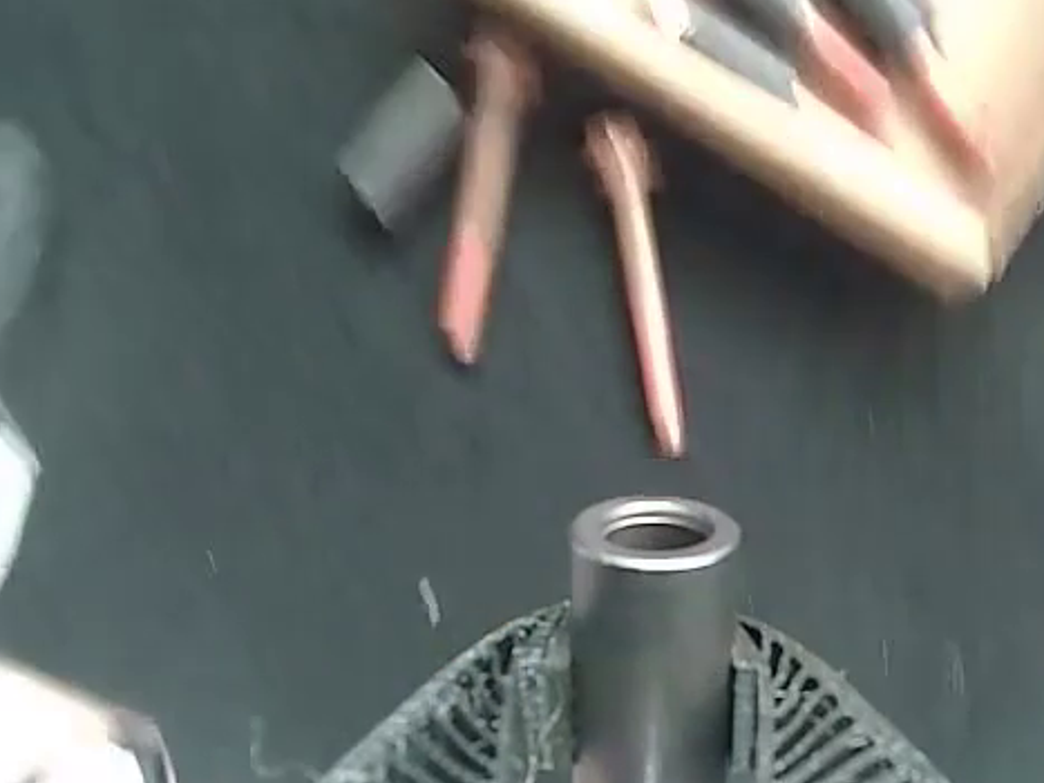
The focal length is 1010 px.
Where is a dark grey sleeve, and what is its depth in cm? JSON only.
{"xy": [651, 701], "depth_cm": 11.7}
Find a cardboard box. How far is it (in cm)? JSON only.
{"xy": [904, 184], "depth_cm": 24.0}
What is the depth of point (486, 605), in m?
0.290
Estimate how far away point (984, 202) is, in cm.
26.5
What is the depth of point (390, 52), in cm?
27.8
